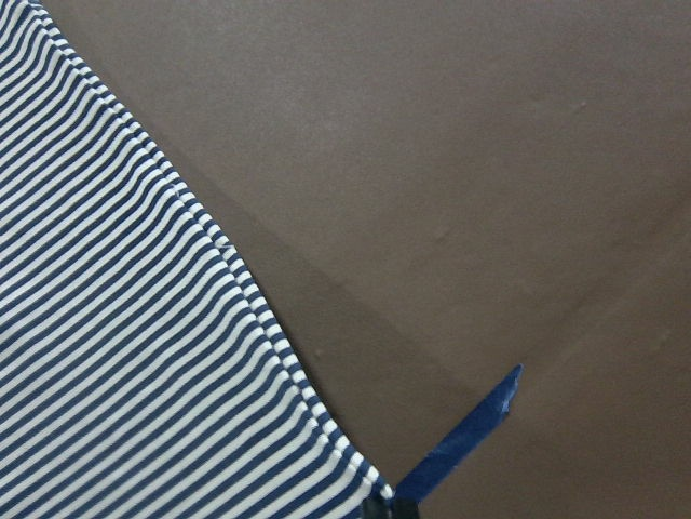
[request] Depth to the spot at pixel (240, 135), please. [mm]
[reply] 215 millimetres, roughly.
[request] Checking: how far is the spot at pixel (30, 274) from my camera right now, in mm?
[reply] The spot at pixel (30, 274) sits about 215 millimetres away.
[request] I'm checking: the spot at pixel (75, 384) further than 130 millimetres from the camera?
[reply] yes
